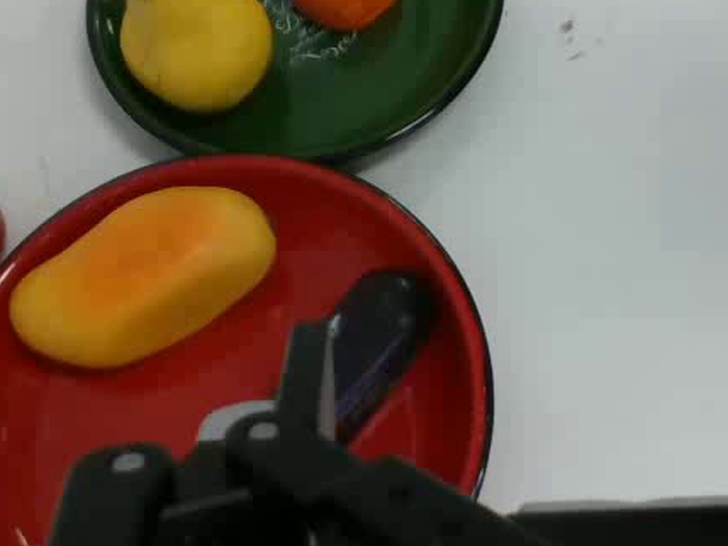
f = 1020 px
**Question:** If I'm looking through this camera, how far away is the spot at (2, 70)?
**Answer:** 57.1 cm

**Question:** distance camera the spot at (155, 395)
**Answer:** 48.6 cm

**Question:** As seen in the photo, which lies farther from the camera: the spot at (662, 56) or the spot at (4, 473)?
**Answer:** The spot at (662, 56)

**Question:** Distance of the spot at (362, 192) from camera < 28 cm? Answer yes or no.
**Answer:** No

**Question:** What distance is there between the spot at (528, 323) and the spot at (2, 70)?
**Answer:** 32.1 cm

